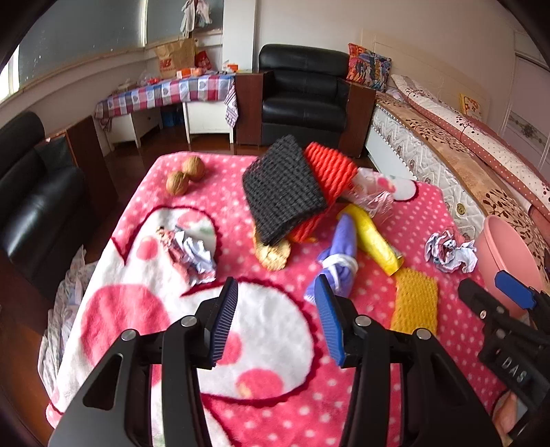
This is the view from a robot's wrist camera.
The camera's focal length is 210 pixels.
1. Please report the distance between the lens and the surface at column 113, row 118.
It's 124.1 cm away.
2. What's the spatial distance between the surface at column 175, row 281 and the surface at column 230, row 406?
The distance is about 12.6 cm.
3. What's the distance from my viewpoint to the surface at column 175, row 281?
Close to 18.6 cm.
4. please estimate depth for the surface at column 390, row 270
It's 19.3 cm away.
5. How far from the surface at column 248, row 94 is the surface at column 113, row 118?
They're about 122.6 cm apart.
